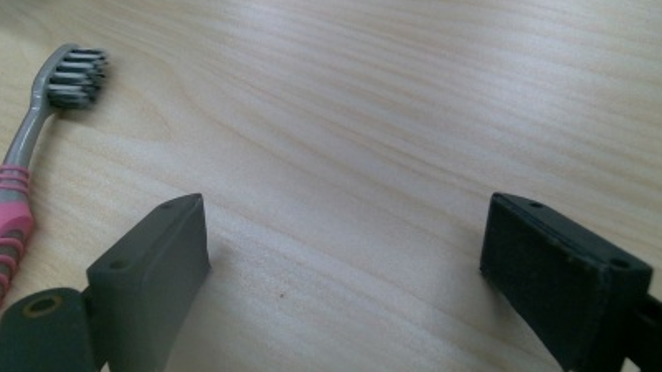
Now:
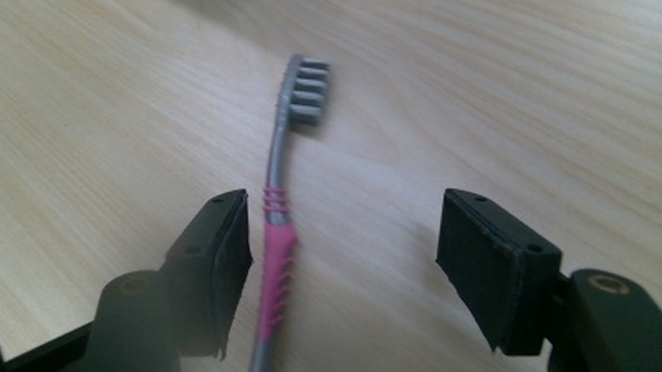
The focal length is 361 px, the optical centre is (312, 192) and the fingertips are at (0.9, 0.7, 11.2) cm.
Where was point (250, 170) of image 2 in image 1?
out of view
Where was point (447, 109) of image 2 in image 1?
[226, 90]
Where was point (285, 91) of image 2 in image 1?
[44, 73]
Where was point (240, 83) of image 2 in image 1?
[12, 78]
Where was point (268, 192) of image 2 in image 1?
[2, 170]
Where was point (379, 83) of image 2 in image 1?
[161, 71]
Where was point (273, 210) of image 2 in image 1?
[2, 188]
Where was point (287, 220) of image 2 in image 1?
[22, 200]
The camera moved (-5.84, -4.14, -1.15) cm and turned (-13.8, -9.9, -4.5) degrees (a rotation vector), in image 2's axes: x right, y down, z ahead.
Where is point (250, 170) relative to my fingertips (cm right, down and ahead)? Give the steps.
In image 1: out of view, so can't triangulate
Estimated depth: about 14.4 cm
Right of the camera = (x - centre x) * depth / focal length = (250 - 312) * 14.4 / 361 = -2.5 cm
Down from the camera = (y - centre y) * depth / focal length = (170 - 192) * 14.4 / 361 = -0.9 cm
From the fingertips = (right, down, depth) - fingertips = (-2.5, -0.9, 14.4) - (0.9, 0.7, 11.2) = (-3.4, -1.6, 3.2) cm
Would the fingertips close on that exact spot? no
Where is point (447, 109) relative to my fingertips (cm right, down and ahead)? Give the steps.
In image 1: (226, 90)
Lens distortion: small
Without the rotation = (226, 90) rotated by (13.8, 9.9, 4.5) degrees = (297, -14)
Disparity in x = 297 - 447 = -150 px
Pixels from centre = 297 - 312 = -15 px
Depth = (focal length * move right - pixels from centre * move ahead) / disparity = (361 * (-5.84) - (-15) * (-1.15)) / (-150) = (-2108.24 - 17.25) / (-150) = -2125.49 / (-150) = 14.2 cm
Right of the camera = (x - centre x) * depth / focal length = (447 - 312) * 14.2 / 361 = 5.3 cm
Down from the camera = (y - centre y) * depth / focal length = (109 - 192) * 14.2 / 361 = -3.3 cm
From the fingertips = (right, down, depth) - fingertips = (5.3, -3.3, 14.2) - (0.9, 0.7, 11.2) = (4.4, -4.0, 3.0) cm
Would the fingertips close on that exact spot? no
